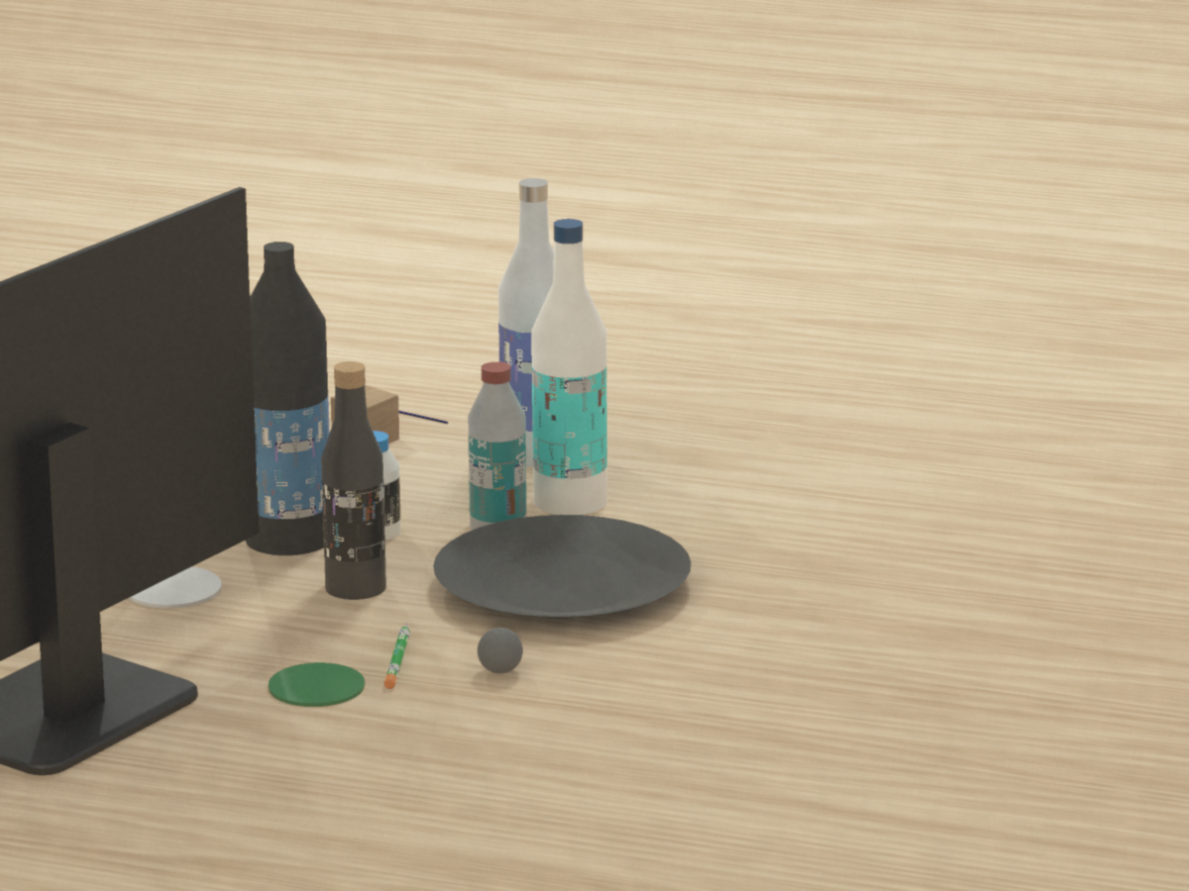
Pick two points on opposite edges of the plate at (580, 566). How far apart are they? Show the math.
Physical size ≈ 25.1 cm
Edges: (433, 566), (690, 566)
Apparent size = 690 − 433 = 257 px
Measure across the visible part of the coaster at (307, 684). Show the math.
Physical size ≈ 8.8 cm
Edges: (269, 684), (364, 684)
Apparent size = 364 − 269 = 95 px
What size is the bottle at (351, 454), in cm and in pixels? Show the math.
Physical size ≈ 23.7 cm
Edges: (349, 361), (356, 599)
Apparent size = √((356 − 349)² + (599 − 361)²) = 238 px
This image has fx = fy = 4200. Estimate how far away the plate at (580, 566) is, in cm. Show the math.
Distance from the camera = focal length × physical size ÷ apparent size = 4200 × 25.1 ÷ 257 = 410.2 cm
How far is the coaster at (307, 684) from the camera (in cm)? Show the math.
Distance from the camera = focal length × physical size ÷ apparent size = 4200 × 8.8 ÷ 95 = 389.1 cm
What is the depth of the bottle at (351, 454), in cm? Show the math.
Distance from the camera = focal length × physical size ÷ apparent size = 4200 × 23.7 ÷ 238 = 418.2 cm
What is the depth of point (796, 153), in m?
5.397
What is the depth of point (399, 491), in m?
4.226
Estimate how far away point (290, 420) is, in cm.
413.6
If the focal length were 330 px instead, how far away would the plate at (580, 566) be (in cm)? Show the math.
Distance from the camera = focal length × physical size ÷ apparent size = 330 × 25.1 ÷ 257 = 32.2 cm
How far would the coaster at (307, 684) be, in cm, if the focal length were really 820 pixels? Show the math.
Distance from the camera = focal length × physical size ÷ apparent size = 820 × 8.8 ÷ 95 = 76.0 cm
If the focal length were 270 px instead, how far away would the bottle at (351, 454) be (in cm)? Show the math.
Distance from the camera = focal length × physical size ÷ apparent size = 270 × 23.7 ÷ 238 = 26.9 cm
